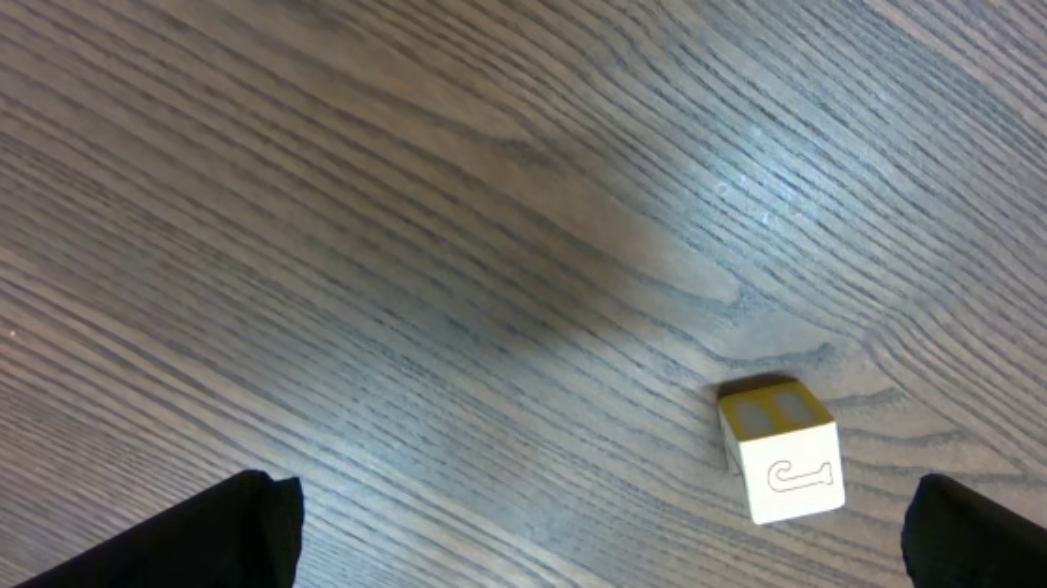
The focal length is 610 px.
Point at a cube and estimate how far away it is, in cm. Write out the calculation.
Position in the image: (776, 422)
Opposite edges: (770, 386), (797, 516)
Size in pixels = √((797 − 770)² + (516 − 386)²) = 133 px
Physical size ≈ 4.1 cm
Depth = focal length × physical size / size in pixels = 610 × 4.1 / 133 = 18.8 cm
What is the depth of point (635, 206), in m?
0.190
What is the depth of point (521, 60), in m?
0.177
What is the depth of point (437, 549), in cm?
22.5
